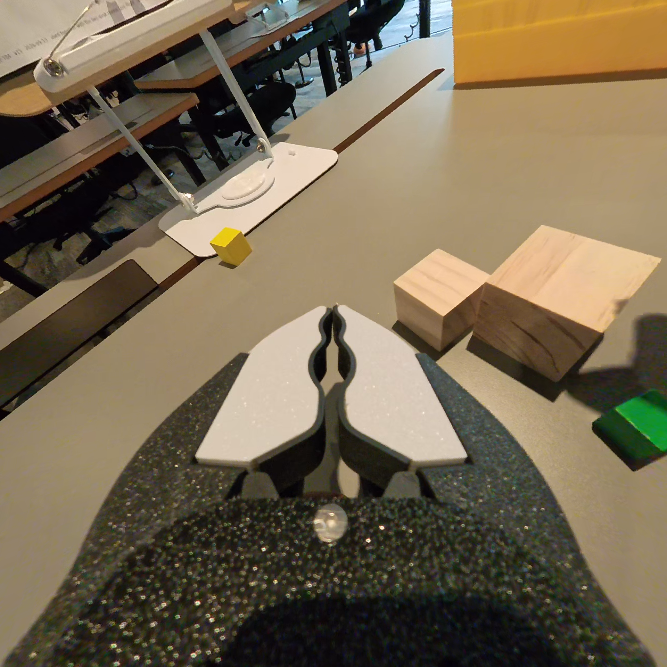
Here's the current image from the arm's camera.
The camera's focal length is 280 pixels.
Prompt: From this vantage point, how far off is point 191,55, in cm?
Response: approx. 156 centimeters

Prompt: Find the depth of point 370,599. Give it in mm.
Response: approx. 42 millimeters

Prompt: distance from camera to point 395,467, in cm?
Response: approx. 6 centimeters

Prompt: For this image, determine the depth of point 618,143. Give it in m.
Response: approx. 0.25 meters

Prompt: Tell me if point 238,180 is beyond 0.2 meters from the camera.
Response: yep

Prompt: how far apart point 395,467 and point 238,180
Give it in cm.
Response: approx. 42 centimeters

